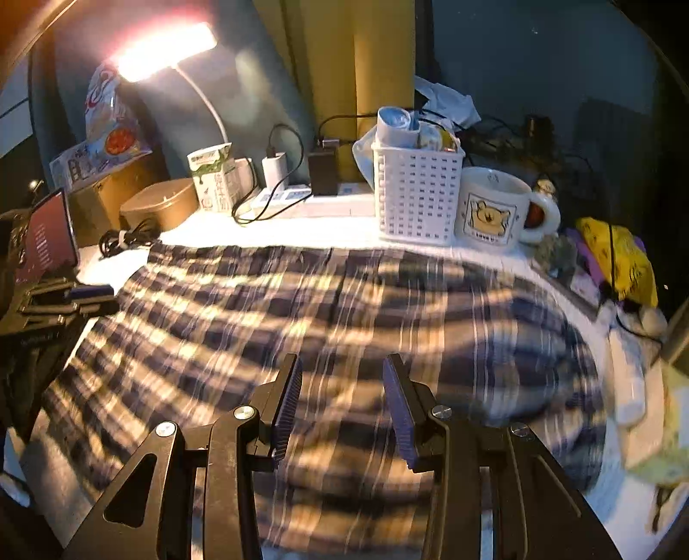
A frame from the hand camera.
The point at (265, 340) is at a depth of 19.1 centimetres.
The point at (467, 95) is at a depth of 26.2 centimetres.
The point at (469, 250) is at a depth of 28.6 centimetres.
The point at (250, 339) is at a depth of 19.4 centimetres.
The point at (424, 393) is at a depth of 8.4 centimetres.
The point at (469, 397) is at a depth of 11.7 centimetres.
